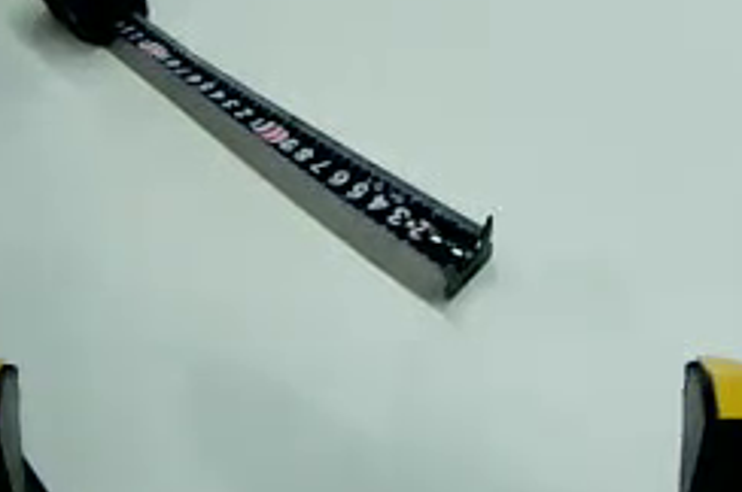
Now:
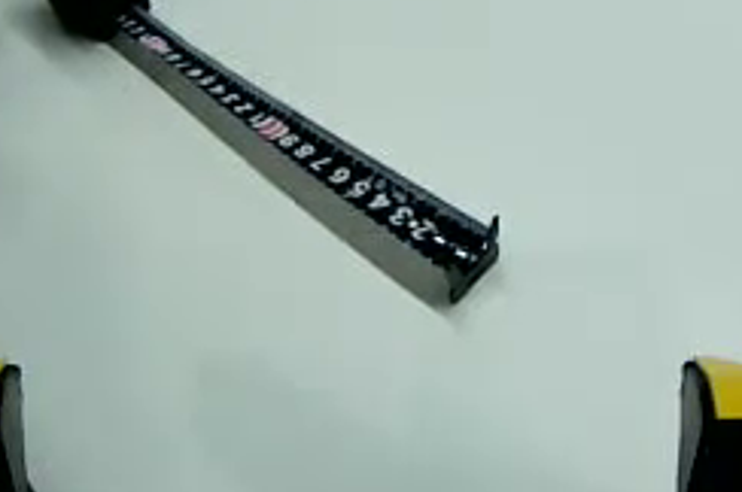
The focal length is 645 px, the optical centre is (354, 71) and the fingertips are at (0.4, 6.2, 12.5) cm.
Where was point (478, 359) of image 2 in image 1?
[473, 355]
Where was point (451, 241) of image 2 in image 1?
[447, 240]
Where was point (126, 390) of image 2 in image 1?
[126, 385]
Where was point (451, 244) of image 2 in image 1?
[447, 243]
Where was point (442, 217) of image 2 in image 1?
[438, 217]
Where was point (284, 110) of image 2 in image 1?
[283, 115]
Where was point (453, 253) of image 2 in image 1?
[449, 252]
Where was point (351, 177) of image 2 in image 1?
[350, 179]
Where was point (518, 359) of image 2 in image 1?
[513, 355]
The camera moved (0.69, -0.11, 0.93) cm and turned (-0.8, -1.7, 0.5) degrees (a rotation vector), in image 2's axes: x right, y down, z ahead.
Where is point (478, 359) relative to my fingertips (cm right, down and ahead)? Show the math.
In image 1: (473, 355)
Lens distortion: significant, but it mostly cancels in the depth
Corrected for the turn = (473, 355) rotated by (0.8, 1.7, -0.5) degrees = (495, 345)
Shift in x = 495 − 478 = 17 px
Pixels from centre = 495 − 354 = 141 px
Depth = (focal length × move right − pixels from centre × move ahead) / shift = (645 × 0.69 − 141 × 0.93) / 17 = (445.05 − 131.13) / 17 = 313.92 / 17 = 18.5 cm
Right of the camera ≈ 3.9 cm
Down from the camera ≈ 9.0 cm
Offset = (right, down, depth) − fingertips = (3.9, 9.0, 18.5) − (0.4, 6.2, 12.5) = (3.5, 2.8, 6.0) cm
Between the fingers? no
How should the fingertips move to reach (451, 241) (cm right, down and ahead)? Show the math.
In image 1: (447, 240)
Lens distortion: small
Corrected for the turn = (447, 240) rotated by (0.8, 1.7, -0.5) degrees = (468, 230)
Shift in x = 468 − 451 = 17 px
Pixels from centre = 468 − 354 = 114 px
Depth = (focal length × move right − pixels from centre × move ahead) / shift = (645 × 0.69 − 114 × 0.93) / 17 = (445.05 − 106.02) / 17 = 339.03 / 17 = 19.9 cm
Right of the camera ≈ 3.1 cm
Down from the camera ≈ 5.4 cm
Offset = (right, down, depth) − fingertips = (3.1, 5.4, 19.9) − (0.4, 6.2, 12.5) = (2.7, -0.8, 7.4) cm
Between the fingers? no
